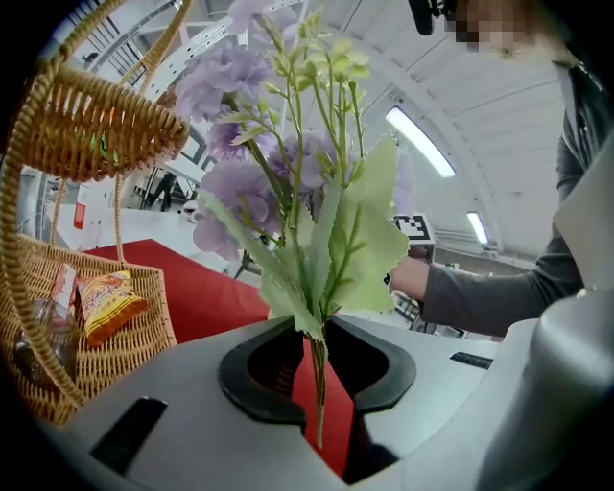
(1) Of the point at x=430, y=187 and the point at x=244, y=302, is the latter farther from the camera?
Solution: no
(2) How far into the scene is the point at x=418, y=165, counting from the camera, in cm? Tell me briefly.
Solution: Around 199.5cm.
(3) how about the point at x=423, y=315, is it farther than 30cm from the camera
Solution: no
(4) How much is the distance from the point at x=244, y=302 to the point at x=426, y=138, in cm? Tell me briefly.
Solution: Straight line: 214.7cm.
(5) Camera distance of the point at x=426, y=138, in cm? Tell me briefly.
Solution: Estimated at 114.6cm.
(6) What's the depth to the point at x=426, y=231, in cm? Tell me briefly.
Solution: The depth is 18.7cm.
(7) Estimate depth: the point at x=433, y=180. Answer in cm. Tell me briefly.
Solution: I'd say 210.6cm.
